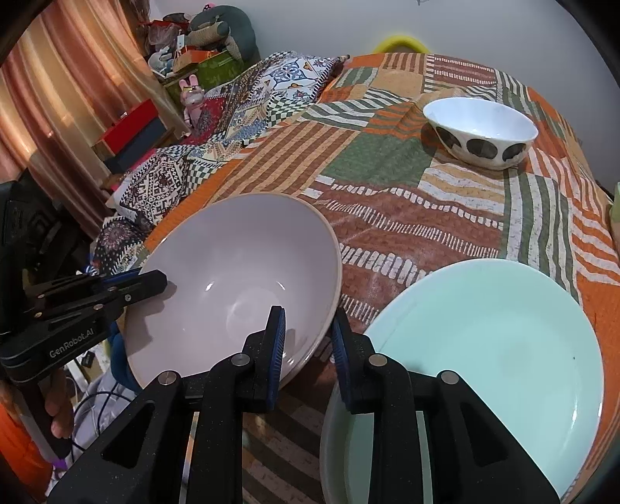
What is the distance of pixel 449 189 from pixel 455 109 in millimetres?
152

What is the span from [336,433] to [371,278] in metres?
0.102

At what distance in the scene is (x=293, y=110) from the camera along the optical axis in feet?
1.506

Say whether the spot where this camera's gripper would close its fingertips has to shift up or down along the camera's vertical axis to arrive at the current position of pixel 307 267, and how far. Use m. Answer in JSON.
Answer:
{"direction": "up", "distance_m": 0.030}

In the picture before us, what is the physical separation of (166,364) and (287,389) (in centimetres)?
8.4

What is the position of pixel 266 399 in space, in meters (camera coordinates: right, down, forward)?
(-0.011, 0.044, 0.064)

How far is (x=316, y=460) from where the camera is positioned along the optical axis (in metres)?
0.095

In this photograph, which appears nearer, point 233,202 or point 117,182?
point 233,202

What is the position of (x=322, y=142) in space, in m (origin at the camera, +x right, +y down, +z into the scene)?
(0.025, -0.147, 0.279)

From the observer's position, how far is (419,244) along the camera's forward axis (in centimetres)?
15.9

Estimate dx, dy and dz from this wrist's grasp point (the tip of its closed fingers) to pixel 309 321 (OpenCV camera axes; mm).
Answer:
(2, 1, 12)

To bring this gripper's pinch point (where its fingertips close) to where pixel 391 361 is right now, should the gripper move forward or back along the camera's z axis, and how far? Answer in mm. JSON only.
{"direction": "back", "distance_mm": 55}

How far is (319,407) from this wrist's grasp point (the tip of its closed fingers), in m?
0.050

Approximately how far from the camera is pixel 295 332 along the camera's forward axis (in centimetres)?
14.8

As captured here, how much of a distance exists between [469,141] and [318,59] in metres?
0.593

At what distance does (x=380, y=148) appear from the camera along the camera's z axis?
0.244 metres

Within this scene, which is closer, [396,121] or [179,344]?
[179,344]

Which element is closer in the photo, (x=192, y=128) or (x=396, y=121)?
(x=396, y=121)

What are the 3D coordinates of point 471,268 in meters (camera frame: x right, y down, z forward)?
(0.101, 0.006, 0.119)

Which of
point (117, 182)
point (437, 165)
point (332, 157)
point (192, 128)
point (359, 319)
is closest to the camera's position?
point (359, 319)

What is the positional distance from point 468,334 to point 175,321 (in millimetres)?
204

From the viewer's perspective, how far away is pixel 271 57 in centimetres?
61.5

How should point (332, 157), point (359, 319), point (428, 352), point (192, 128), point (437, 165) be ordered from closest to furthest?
point (428, 352) < point (359, 319) < point (437, 165) < point (332, 157) < point (192, 128)

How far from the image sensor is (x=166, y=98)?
109.2 centimetres

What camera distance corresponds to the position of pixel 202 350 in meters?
0.158

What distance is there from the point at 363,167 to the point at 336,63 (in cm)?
55.3

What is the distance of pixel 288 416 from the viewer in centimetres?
11.7
